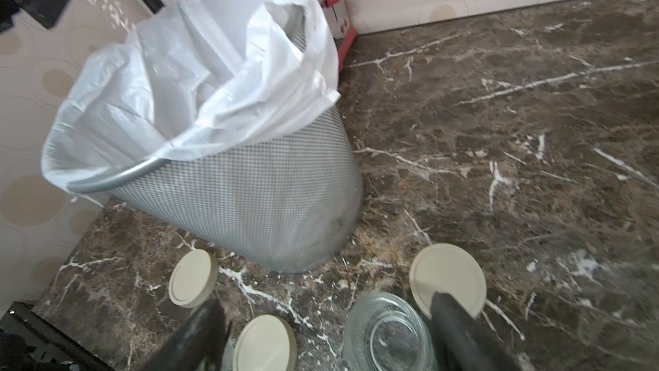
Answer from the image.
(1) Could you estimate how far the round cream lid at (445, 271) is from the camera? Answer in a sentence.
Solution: The round cream lid at (445, 271) has a depth from the camera of 12.5 inches.
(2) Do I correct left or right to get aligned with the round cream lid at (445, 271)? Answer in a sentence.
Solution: The round cream lid at (445, 271) lies to the gripper's right.
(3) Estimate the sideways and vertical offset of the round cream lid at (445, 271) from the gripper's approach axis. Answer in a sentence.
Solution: To line the gripper up with the round cream lid at (445, 271) in its own frame, it should move 5.1 inches right and 6.6 inches down.
